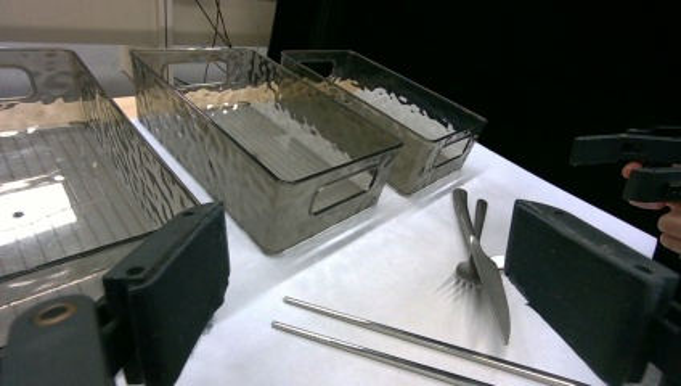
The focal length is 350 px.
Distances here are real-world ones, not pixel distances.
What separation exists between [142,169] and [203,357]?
5.63 inches

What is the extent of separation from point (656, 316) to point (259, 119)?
1.480ft

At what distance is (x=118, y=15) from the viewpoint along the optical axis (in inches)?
49.38

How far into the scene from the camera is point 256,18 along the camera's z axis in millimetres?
1624

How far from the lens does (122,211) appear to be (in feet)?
0.92

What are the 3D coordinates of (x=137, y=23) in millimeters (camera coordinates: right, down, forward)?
(-769, -643, 1308)

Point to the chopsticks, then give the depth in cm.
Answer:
(386, 330), 25.6 cm

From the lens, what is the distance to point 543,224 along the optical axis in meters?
0.09

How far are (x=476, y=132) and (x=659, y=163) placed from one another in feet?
0.66

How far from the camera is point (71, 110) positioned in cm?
34.4

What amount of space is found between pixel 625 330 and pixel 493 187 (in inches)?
17.33

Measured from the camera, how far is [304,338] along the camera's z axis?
0.775 feet

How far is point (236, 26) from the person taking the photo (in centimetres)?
158.7

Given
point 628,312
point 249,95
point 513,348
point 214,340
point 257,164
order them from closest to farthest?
point 628,312 → point 214,340 → point 257,164 → point 513,348 → point 249,95

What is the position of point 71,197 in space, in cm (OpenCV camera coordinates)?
(-21.7, 0.3, 27.9)

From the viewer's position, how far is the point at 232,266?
269mm

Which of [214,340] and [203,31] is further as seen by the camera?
[203,31]
